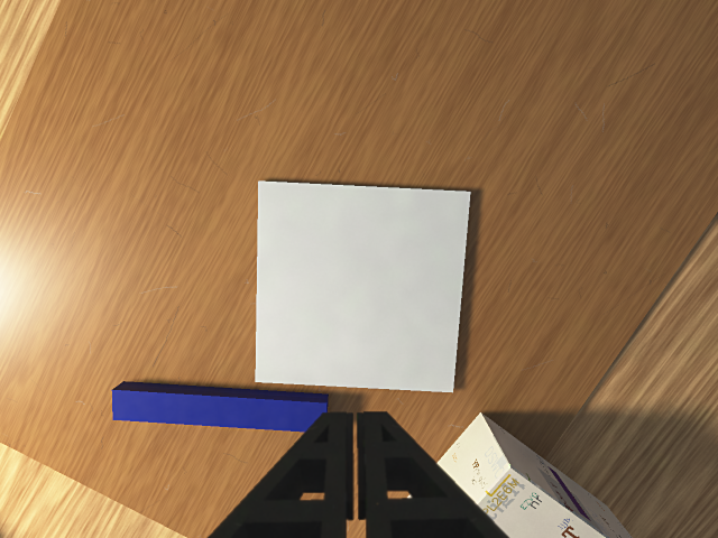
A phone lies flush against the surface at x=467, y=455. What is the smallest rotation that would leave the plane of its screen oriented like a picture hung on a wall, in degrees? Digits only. 0
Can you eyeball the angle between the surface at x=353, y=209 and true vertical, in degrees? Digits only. 90
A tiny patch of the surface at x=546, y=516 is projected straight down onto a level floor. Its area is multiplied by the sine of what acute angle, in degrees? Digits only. 90
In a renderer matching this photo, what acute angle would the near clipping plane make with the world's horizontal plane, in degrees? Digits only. 9
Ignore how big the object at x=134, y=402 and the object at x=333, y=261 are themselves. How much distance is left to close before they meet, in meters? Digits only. 0.006
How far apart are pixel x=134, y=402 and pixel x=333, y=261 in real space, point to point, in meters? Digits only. 0.123
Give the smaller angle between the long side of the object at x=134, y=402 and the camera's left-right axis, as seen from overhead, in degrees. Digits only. 3
